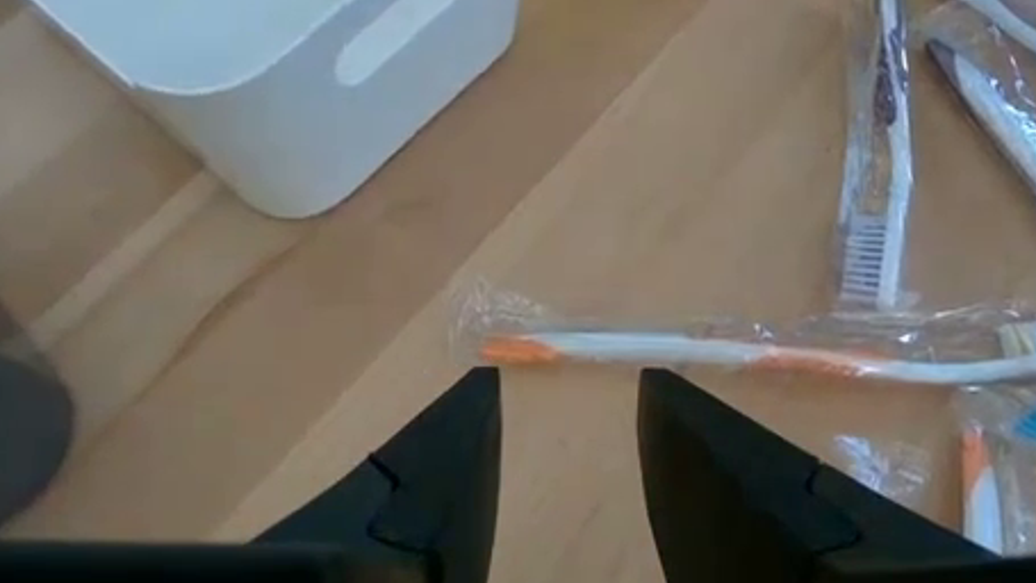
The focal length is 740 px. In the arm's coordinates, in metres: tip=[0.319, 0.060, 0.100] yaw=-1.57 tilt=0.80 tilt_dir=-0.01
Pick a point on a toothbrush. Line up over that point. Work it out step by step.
Toothbrush: pixel (533, 347)
Where the gripper would land: (533, 508)
Error right in the image ≈ 0.001 m
Error up in the image ≈ 0.045 m
Image right, in the arm's axes = (cos(yaw), sin(yaw)) = (cos(-1.57), sin(-1.57)) = (0.001, -1.000)
Image up, in the arm's axes = (-sin(yaw), cos(yaw)) = (1.000, 0.001)
Move = error right × image right + error up × image up = 0.001 × (0.001, -1.000) + 0.045 × (1.000, 0.001) = (0.045, -0.001) m
Target = tip + move = (0.319, 0.060) + (0.045, -0.001) = (0.364, 0.059) m
Distance to move = √(0.045² + (-0.001)²) = 0.045 m
Lined up before the move (within 0.02 m)? 0.045 ≥ 0.02, so no
